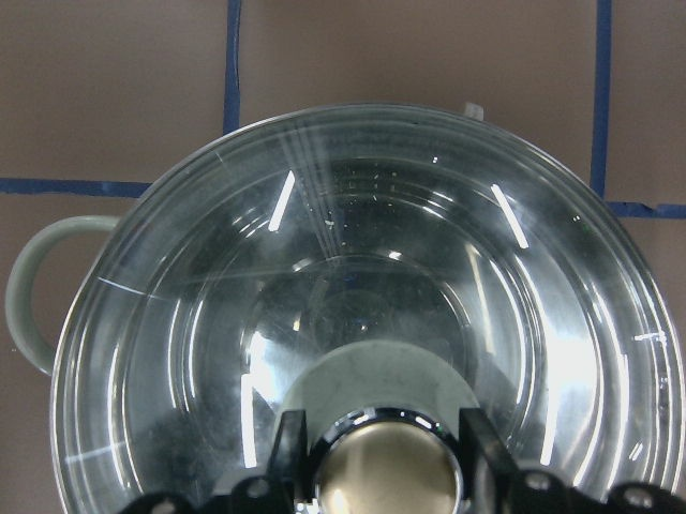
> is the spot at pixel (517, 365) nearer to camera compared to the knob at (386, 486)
No.
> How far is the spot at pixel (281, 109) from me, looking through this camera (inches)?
The camera is 12.7 in from the spot at pixel (281, 109).
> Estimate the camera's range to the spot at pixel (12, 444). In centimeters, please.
Depth: 32.7 cm.
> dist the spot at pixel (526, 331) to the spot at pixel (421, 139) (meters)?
About 0.108 m apart.
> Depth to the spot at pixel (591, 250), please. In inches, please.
7.9 in or so.
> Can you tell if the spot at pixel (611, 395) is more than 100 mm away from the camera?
Yes.
